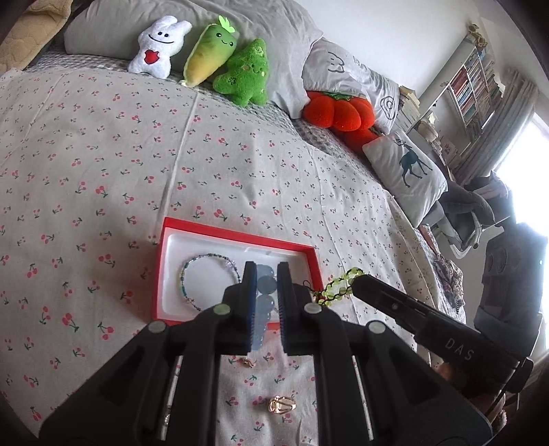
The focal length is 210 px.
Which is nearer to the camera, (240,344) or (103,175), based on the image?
(240,344)

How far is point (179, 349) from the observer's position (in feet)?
0.204

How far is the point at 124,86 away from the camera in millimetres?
256

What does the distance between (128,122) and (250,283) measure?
0.313 metres

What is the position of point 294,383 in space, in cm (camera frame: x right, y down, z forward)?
(3.4, 19.0, 18.3)

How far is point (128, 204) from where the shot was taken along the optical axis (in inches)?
8.11

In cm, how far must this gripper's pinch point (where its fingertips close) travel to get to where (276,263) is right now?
10.9

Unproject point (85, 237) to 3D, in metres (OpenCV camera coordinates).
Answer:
(-0.183, 0.022, 0.156)

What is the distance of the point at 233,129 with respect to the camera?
36.4 cm

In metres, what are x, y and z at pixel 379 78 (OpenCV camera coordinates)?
(0.639, -0.772, 0.867)

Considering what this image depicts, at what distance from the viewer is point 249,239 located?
0.220m

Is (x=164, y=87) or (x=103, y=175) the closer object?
(x=103, y=175)

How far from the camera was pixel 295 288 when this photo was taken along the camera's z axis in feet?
0.309

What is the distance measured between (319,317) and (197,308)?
123 mm

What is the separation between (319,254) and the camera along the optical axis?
331 millimetres

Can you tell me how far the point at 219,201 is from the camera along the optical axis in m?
0.278

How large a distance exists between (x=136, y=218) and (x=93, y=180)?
0.263ft

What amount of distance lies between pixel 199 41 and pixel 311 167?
0.429 m

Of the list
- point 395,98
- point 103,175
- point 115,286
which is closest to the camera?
point 115,286

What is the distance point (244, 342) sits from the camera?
0.217 feet

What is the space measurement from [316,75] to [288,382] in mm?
956

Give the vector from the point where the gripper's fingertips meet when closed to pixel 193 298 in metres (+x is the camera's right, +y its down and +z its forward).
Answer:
(-0.062, 0.037, 0.036)

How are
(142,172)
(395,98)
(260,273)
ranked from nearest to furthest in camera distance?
(260,273), (142,172), (395,98)

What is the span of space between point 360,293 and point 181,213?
0.685 feet

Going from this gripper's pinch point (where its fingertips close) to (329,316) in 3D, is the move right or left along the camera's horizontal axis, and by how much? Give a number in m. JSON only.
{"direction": "right", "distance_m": 0.025}

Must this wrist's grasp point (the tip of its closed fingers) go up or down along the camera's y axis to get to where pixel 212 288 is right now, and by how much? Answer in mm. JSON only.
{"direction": "down", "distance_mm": 32}

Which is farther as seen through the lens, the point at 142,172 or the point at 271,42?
the point at 271,42
